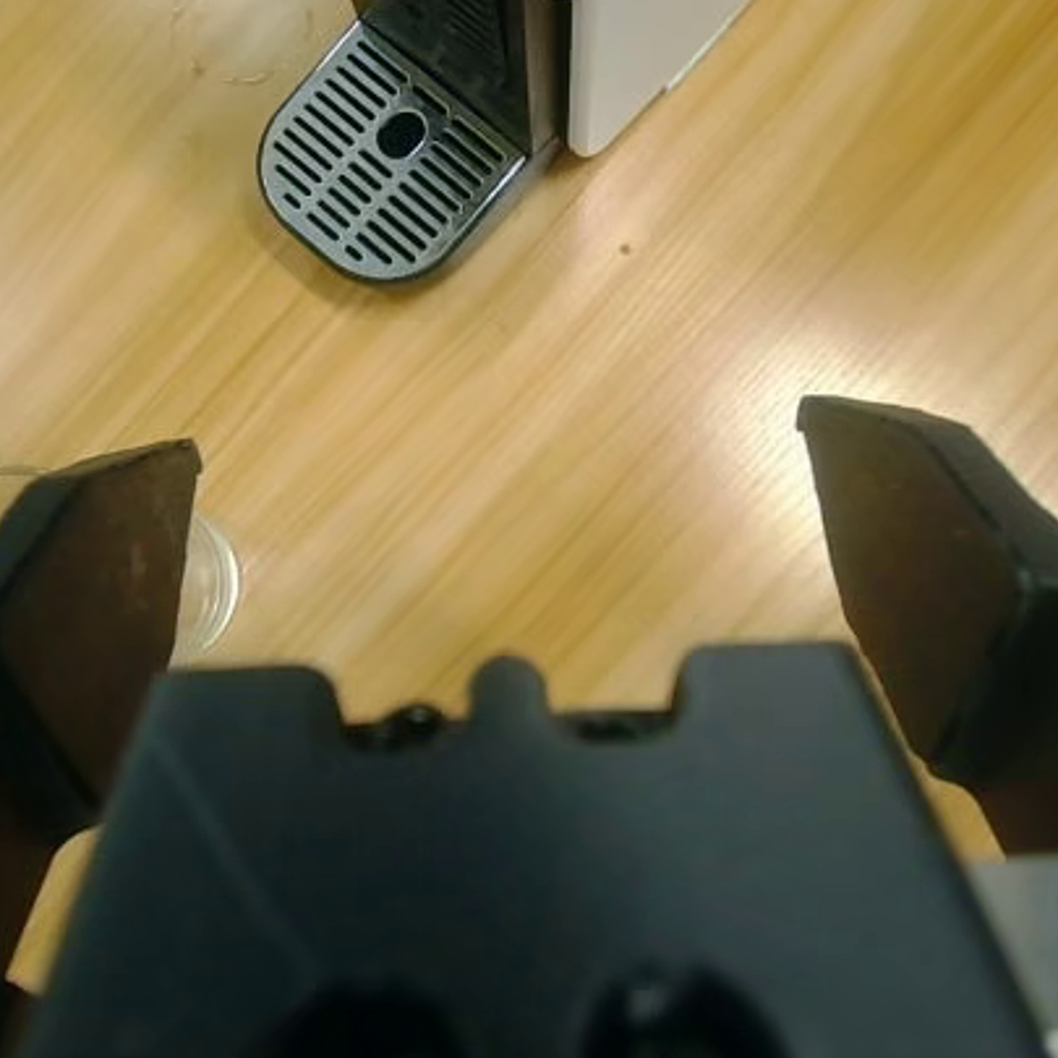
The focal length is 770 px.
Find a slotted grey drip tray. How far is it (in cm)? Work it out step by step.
Pixel: (382, 171)
Opposite edges: (294, 96), (461, 238)
Apparent size = √((461 − 294)² + (238 − 96)²) = 219 px
Physical size ≈ 8.2 cm
Distance from the camera = focal length × physical size / apparent size = 770 × 8.2 / 219 = 28.8 cm
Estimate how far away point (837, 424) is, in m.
0.111
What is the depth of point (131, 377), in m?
0.307
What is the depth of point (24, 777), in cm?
8.1
